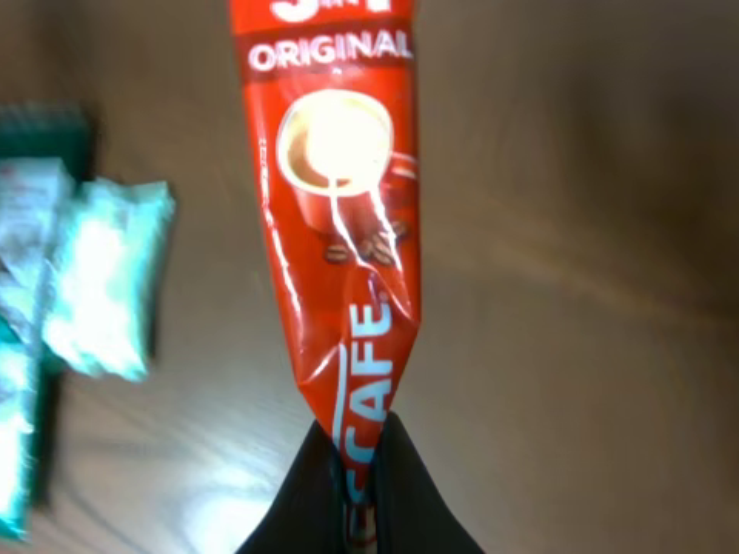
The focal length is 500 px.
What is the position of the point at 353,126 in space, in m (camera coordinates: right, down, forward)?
(-0.002, -0.021, 0.068)

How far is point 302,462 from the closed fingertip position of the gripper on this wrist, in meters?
0.019

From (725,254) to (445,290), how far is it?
18.1 centimetres

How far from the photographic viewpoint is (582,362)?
33.0 centimetres

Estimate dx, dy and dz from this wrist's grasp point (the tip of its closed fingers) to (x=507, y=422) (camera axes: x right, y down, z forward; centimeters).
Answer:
(9.4, 6.0, 23.5)

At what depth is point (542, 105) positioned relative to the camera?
14.06 inches

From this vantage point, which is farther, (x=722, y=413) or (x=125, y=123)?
(x=125, y=123)

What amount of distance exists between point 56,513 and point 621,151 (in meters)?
0.474

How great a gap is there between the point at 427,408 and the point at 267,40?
300 millimetres

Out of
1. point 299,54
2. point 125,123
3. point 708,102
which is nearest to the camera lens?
point 299,54

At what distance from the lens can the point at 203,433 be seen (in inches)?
13.67

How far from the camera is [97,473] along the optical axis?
0.350m

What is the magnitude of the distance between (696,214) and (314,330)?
0.349 m

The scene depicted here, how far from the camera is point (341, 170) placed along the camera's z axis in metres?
0.069

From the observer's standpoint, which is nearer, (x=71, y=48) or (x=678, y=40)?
(x=678, y=40)

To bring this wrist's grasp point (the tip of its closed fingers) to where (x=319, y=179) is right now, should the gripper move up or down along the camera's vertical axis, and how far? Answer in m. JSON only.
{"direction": "up", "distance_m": 0.048}

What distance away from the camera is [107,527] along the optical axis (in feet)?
1.129

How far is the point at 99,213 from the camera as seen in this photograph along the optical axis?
0.360m

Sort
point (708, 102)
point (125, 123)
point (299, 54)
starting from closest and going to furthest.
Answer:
1. point (299, 54)
2. point (708, 102)
3. point (125, 123)

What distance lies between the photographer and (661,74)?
35.1 cm

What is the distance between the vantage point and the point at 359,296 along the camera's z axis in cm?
7.2

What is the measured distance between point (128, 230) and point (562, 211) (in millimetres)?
307

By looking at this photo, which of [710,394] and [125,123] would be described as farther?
[125,123]

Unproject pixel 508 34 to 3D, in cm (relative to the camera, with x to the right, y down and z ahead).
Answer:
(10.2, -17.8, 36.7)

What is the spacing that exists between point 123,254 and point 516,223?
27.6 centimetres

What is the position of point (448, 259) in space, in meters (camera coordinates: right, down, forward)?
(0.054, -0.012, 0.348)

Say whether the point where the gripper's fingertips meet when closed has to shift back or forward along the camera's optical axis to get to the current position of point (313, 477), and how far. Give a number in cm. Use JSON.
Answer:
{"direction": "back", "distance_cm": 2.1}
